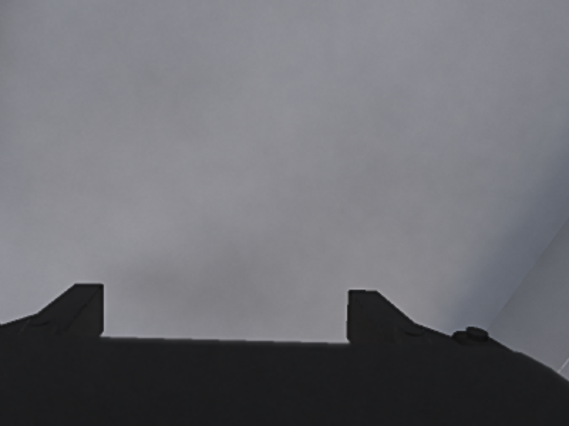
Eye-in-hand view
The tray @ (229,84) and point (44,198) sit about 7.8 cm from each other.
From the lens, the tray @ (229,84) is about 13.6 cm away.
Between point (228,67) and point (551,229), the distance is 20.7 cm.
